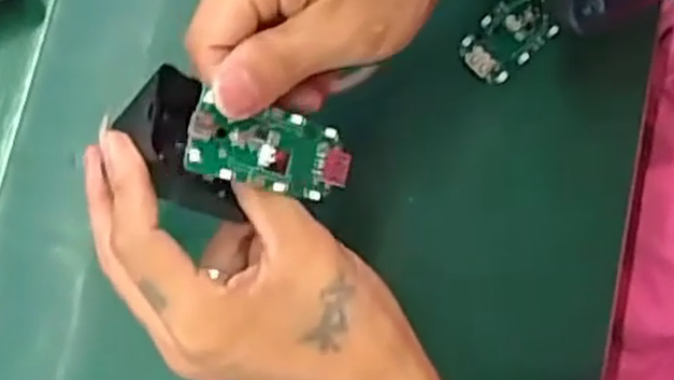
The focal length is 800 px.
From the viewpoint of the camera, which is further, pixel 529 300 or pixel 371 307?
pixel 529 300

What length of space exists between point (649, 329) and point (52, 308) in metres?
0.318

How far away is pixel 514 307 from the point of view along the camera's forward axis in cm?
37.7

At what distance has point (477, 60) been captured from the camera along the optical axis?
39.6cm

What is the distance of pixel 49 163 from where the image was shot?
0.373 metres

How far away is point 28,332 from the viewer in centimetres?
37.1

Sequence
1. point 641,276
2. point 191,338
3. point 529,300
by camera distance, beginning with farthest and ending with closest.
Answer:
1. point 641,276
2. point 529,300
3. point 191,338

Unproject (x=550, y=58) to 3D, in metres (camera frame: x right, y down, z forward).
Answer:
(0.109, -0.067, 0.408)

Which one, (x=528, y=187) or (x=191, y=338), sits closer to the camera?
(x=191, y=338)

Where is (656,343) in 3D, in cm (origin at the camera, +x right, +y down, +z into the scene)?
(18.1, 8.7, 44.8)

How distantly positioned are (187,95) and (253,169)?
4.3 cm

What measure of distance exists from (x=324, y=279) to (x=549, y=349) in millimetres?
136

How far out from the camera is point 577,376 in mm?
367

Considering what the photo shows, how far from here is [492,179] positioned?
0.398m

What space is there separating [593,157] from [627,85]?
0.143 feet

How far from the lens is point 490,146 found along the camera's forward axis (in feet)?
1.310

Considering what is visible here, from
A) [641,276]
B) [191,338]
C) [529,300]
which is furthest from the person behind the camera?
[641,276]

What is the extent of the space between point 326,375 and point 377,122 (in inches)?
5.34

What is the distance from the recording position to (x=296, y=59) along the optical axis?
290mm

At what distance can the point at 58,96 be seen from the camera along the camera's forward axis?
1.256 feet

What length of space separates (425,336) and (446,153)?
0.092 metres

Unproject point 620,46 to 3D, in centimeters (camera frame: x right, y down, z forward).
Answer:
(14.8, -7.4, 41.7)

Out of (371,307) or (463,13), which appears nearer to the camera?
(371,307)
